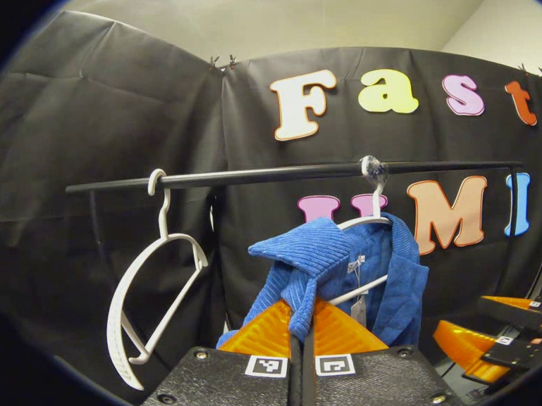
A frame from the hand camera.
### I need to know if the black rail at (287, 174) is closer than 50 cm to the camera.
yes

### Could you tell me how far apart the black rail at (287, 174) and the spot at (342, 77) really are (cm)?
71.1 cm

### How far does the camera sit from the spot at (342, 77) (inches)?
27.2 in

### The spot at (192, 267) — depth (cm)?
69.1 cm

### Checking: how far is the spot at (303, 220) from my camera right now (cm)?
75.8 cm

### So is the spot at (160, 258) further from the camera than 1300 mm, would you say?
no

